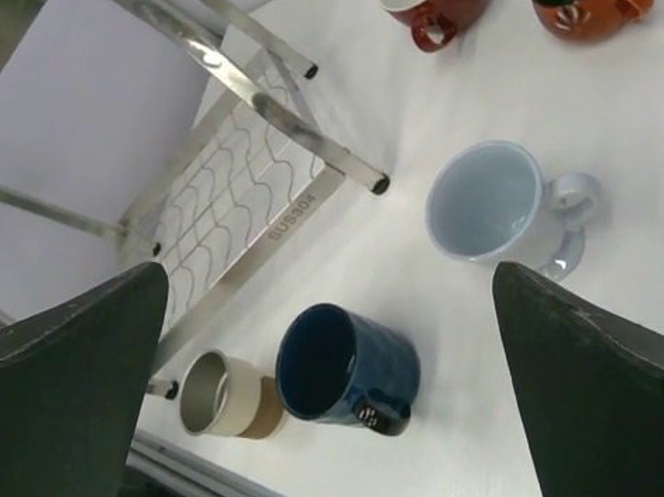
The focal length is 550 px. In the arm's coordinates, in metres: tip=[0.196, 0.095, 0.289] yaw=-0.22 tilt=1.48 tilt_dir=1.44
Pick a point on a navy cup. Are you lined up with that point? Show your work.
Navy cup: at (368, 366)
Going straight down, the gripper lands at: (659, 419)
Error right in the image ~ -0.166 m
Error up in the image ~ 0.050 m
Image right, in the arm's axes = (cos(yaw), sin(yaw)) = (cos(-0.22), sin(-0.22)) = (0.976, -0.218)
Image up, in the arm's axes = (-sin(yaw), cos(yaw)) = (0.218, 0.976)
Move = error right * image right + error up * image up = -0.166 * (0.976, -0.218) + 0.050 * (0.218, 0.976) = (-0.151, 0.085) m
Goal = tip + move = (0.196, 0.095) + (-0.151, 0.085) = (0.045, 0.180) m
Distance to move = sqrt((-0.151)**2 + 0.085**2) = 0.173 m
Lined up (within 0.02 m)? 0.173 >= 0.02, so no
